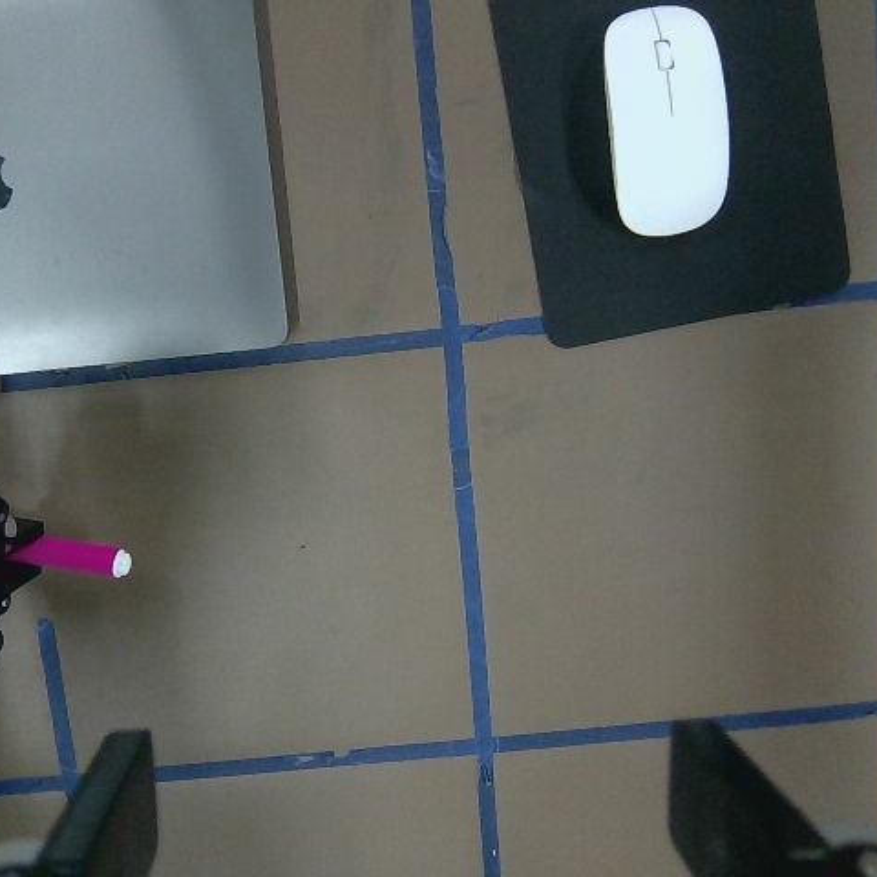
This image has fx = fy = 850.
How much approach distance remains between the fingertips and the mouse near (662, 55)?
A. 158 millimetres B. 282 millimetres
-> B. 282 millimetres
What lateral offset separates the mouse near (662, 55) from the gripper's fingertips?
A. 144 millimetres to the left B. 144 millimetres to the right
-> B. 144 millimetres to the right
